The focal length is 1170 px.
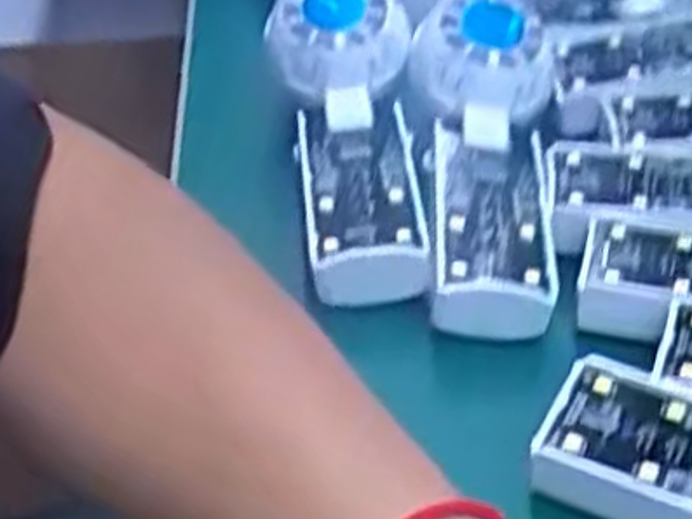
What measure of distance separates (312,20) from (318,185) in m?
0.10

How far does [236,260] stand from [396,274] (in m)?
0.08

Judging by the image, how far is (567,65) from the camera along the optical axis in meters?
0.54

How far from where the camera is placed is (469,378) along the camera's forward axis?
1.472 ft

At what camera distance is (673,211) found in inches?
17.64

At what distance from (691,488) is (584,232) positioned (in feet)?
0.43

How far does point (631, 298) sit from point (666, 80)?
0.16m

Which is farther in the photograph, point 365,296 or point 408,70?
point 408,70

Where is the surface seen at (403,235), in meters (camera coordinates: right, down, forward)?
(0.022, -0.009, 0.437)

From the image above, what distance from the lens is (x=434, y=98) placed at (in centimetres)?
49.9

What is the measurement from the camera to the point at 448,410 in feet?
1.50

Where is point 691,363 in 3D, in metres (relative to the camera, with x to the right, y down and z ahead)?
(0.117, 0.035, 0.386)

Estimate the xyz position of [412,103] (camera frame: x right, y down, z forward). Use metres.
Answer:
(0.029, -0.068, 0.510)

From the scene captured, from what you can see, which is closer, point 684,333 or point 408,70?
point 684,333

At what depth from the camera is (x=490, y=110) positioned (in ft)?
1.63

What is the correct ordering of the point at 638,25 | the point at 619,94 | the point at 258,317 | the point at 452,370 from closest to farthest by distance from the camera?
the point at 258,317 < the point at 452,370 < the point at 619,94 < the point at 638,25

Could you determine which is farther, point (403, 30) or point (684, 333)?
point (403, 30)

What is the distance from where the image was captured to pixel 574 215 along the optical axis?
0.45m

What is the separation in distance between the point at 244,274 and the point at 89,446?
0.231 feet

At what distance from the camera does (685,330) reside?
1.304 ft

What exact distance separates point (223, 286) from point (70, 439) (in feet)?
0.21

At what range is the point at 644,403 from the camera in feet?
1.23

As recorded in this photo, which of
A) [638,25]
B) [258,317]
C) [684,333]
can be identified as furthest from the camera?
[638,25]
